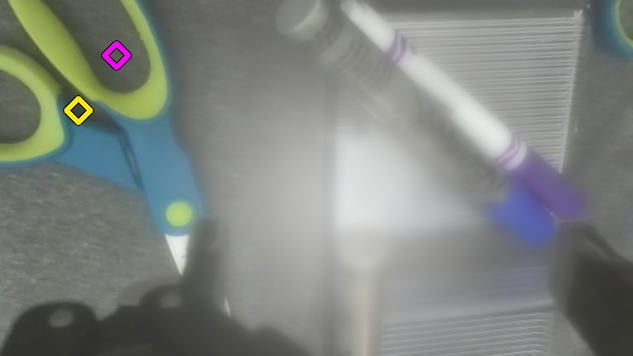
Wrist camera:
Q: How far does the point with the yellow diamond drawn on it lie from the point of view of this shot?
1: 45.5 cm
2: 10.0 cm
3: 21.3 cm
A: 3
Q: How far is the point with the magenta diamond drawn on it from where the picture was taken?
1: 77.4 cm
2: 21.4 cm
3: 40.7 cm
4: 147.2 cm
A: 2
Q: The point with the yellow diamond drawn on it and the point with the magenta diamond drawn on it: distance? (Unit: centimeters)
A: 2.4 cm
